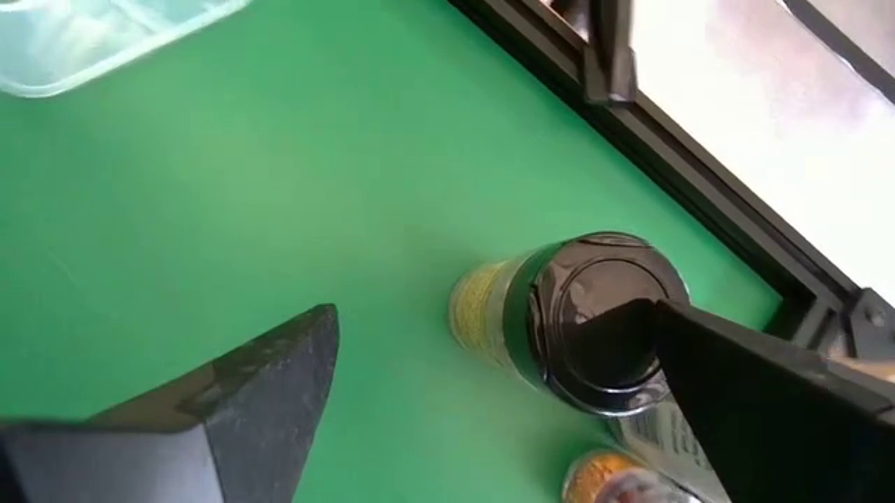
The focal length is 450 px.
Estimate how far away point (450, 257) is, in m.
0.190
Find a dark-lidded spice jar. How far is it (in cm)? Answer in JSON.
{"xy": [533, 301], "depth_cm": 11.0}
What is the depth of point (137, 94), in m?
0.176
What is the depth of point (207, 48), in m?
0.181
